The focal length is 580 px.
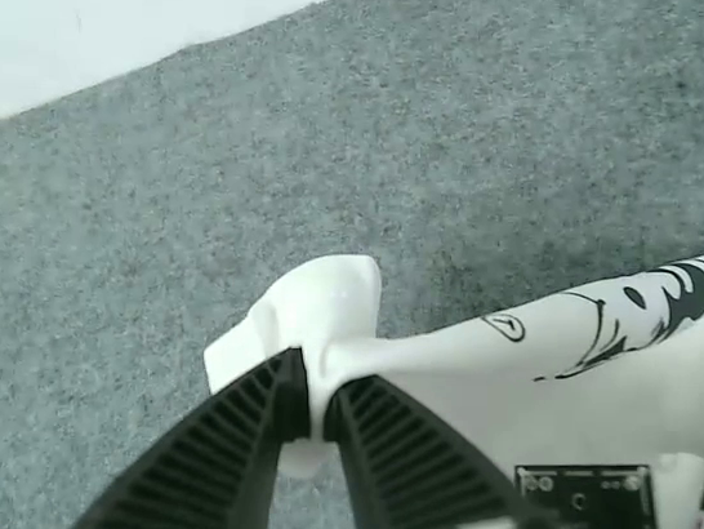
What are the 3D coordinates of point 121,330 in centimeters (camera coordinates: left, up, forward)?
(15.1, -4.3, 38.0)

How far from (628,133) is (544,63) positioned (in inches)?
3.05

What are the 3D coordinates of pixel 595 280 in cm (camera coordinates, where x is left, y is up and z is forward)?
(-13.6, -0.9, 32.7)

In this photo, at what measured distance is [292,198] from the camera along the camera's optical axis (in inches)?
15.61

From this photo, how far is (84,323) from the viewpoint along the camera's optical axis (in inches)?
15.32

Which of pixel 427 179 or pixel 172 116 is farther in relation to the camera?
pixel 172 116

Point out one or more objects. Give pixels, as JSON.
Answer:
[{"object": "shirt", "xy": [322, 311]}]

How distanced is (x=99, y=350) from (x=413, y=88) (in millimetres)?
277

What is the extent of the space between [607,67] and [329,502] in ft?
1.054

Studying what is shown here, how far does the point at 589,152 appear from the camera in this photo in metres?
0.362

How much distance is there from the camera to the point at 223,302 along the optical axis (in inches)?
14.67

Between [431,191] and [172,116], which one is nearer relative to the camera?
[431,191]

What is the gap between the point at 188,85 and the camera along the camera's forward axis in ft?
1.525

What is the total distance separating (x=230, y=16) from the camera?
468 millimetres

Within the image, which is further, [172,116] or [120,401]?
[172,116]

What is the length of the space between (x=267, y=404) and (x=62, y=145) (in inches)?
17.34

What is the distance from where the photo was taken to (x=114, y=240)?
41.4 centimetres

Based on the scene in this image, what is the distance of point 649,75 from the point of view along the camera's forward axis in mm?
376
